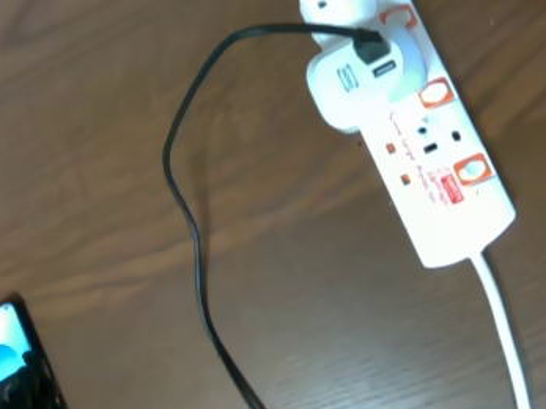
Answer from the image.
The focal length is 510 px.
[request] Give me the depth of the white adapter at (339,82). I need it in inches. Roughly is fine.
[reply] 12 inches
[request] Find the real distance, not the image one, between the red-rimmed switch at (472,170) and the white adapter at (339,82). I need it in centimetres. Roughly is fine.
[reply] 10 centimetres
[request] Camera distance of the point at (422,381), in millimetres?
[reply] 341 millimetres
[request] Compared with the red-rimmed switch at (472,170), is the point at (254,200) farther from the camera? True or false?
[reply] true
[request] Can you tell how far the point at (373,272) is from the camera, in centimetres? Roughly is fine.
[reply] 35 centimetres
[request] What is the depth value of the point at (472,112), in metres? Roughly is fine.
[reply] 0.33 metres
